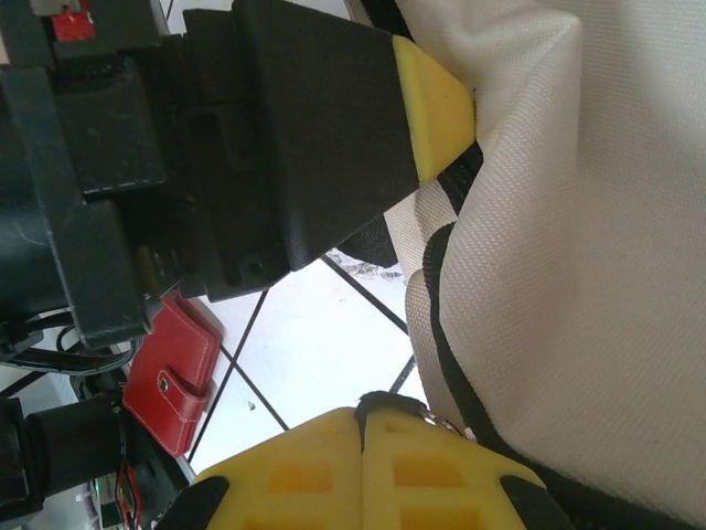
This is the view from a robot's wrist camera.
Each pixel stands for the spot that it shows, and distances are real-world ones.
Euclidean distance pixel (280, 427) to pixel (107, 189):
0.218 m
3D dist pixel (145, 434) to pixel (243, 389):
0.123 m
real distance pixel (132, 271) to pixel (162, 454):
0.318 m
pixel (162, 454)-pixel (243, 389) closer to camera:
pixel (243, 389)
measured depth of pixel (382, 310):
0.213 m
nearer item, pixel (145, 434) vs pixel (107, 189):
pixel (107, 189)
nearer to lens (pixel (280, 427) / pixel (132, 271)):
pixel (132, 271)
